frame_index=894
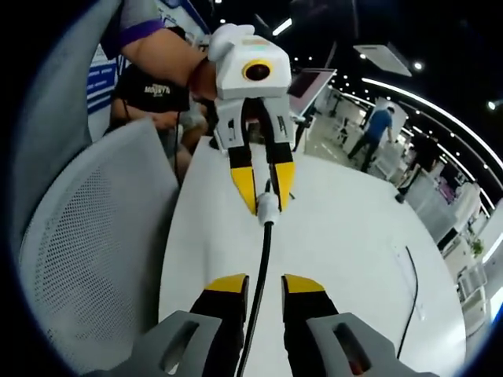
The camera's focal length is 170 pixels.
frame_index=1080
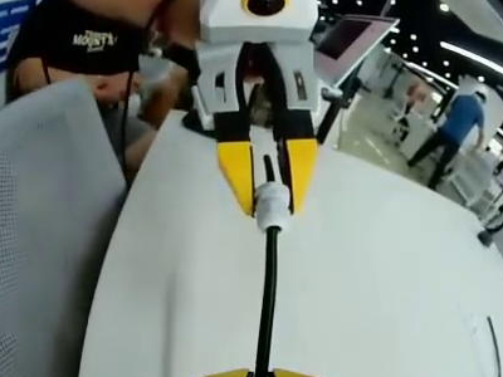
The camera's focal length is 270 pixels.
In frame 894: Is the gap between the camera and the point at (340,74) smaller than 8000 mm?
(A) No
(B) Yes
(B)
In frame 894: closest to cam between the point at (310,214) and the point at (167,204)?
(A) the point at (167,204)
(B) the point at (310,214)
(A)
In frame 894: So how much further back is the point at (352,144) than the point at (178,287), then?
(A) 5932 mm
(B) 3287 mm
(B)
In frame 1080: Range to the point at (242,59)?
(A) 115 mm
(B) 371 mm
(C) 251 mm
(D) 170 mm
(D)
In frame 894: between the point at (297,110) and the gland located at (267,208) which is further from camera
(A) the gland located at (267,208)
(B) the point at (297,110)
(B)
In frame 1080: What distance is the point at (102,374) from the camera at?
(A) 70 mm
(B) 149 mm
(B)
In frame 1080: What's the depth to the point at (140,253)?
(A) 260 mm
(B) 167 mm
(A)
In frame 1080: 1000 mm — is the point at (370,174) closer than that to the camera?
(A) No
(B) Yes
(B)
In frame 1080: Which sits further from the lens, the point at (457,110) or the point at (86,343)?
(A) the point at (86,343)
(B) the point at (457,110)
(B)
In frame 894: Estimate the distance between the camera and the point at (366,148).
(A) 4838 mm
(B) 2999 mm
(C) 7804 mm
(B)
